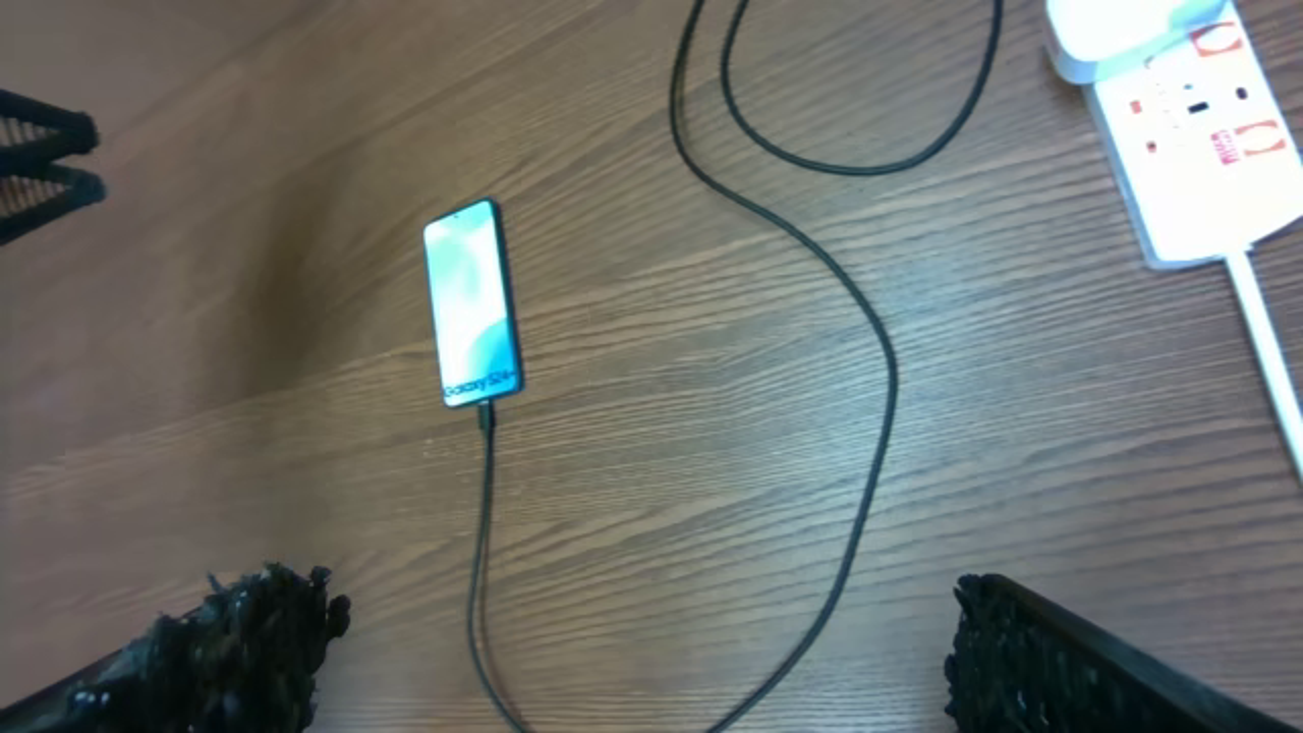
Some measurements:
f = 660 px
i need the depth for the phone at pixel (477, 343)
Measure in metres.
0.517

